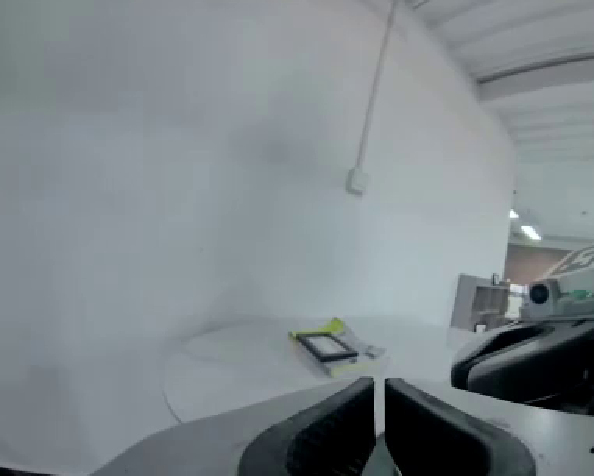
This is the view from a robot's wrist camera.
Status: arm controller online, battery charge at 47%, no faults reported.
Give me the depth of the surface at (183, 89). 71.4 cm
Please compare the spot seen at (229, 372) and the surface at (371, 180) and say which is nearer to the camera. The spot seen at (229, 372)
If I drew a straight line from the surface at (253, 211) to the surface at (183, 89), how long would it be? 46.1 cm
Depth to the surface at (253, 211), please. 82.3 cm
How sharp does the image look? The image is somewhat soft and blurry.
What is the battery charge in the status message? 47%
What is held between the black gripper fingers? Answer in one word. Nothing
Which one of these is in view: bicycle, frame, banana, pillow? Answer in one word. Frame
